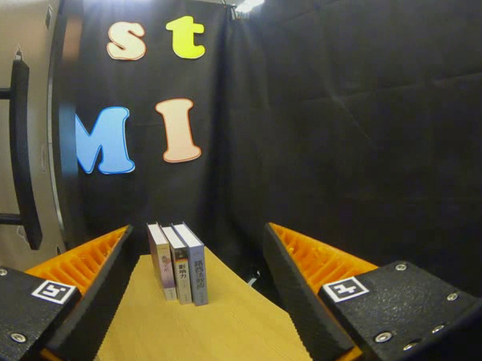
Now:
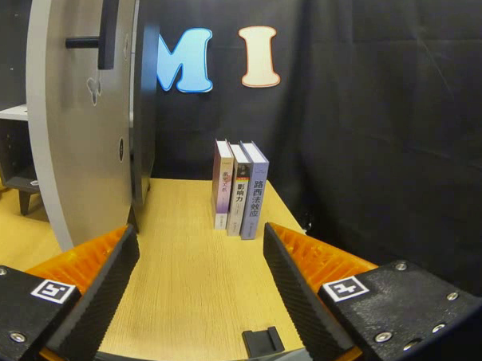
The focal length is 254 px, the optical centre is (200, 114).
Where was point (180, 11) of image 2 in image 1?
[96, 87]
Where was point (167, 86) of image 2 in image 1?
[88, 169]
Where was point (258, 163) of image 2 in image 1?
[193, 247]
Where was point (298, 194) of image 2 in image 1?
[238, 250]
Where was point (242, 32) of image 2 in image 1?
[159, 107]
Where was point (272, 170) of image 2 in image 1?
[208, 235]
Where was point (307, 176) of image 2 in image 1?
[244, 235]
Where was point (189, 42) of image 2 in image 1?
[107, 122]
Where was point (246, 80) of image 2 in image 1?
[168, 156]
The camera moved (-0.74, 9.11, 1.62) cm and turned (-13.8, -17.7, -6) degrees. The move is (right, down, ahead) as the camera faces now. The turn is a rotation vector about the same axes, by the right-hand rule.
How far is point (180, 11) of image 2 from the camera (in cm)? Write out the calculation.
Match in image 1: (96, 87)
Lens distortion: too large to triangulate
Depth by eye: about 96.9 cm
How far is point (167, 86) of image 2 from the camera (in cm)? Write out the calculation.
Match in image 1: (88, 169)
Lens distortion: too large to triangulate
Depth by eye: about 98.4 cm
